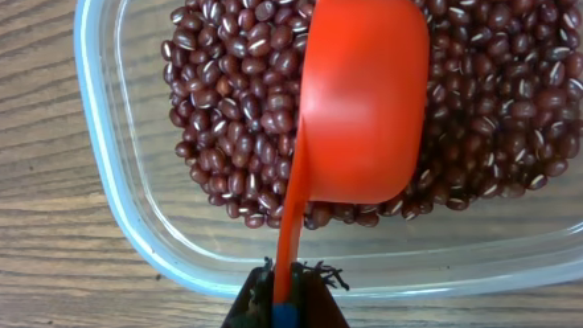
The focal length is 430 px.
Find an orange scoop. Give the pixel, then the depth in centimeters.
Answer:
[364,97], 8.9 centimeters

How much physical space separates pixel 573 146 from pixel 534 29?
38mm

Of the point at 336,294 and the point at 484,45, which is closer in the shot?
the point at 484,45

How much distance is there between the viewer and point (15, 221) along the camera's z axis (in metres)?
0.235

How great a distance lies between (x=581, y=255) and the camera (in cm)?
10.8

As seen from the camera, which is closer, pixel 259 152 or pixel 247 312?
pixel 247 312

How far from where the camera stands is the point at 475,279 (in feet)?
0.380

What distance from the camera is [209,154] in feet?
0.492

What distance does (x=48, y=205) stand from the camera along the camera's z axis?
22.8 cm

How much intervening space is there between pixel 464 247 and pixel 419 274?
2.3 cm

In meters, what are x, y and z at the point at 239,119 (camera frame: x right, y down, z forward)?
(-0.017, -0.015, 0.144)

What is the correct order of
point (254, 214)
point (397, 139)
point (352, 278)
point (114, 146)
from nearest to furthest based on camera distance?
point (397, 139)
point (114, 146)
point (254, 214)
point (352, 278)

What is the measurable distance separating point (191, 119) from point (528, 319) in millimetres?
164

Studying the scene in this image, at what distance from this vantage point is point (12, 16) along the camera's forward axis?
20.9 cm

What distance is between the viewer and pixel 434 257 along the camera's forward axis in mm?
190

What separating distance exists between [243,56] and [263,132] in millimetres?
26

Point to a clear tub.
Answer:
(115, 150)

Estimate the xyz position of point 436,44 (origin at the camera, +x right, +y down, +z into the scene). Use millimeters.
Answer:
(47, -38, 135)

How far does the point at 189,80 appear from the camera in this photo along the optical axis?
0.477 ft
